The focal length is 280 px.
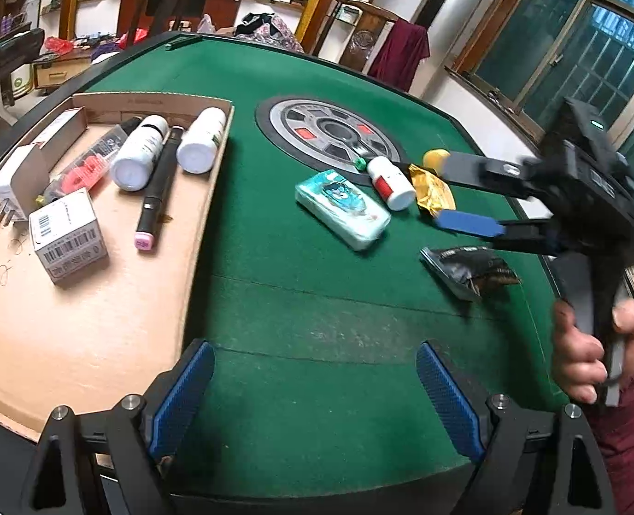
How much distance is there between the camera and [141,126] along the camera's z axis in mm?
188

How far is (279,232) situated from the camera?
0.717 ft

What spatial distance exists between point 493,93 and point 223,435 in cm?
196.9

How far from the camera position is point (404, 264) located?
0.25m

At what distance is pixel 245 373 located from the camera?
5.82 inches

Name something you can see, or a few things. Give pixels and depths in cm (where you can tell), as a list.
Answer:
- cardboard tray (64, 323)
- table (317, 304): 19.2 cm

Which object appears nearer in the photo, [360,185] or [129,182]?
[129,182]

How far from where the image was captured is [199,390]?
92mm

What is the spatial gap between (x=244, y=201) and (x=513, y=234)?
0.22 metres

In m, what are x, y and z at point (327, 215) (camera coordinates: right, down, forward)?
(0.009, -0.034, 0.231)

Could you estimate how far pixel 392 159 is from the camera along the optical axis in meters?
0.37

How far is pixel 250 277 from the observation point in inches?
7.32

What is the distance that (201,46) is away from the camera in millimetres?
456

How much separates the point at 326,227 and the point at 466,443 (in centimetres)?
19.8

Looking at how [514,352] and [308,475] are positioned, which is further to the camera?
[514,352]

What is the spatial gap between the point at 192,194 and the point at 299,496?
220mm

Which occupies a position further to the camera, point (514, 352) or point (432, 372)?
point (514, 352)

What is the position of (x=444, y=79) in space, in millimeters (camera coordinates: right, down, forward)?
(956, -1341, 1668)
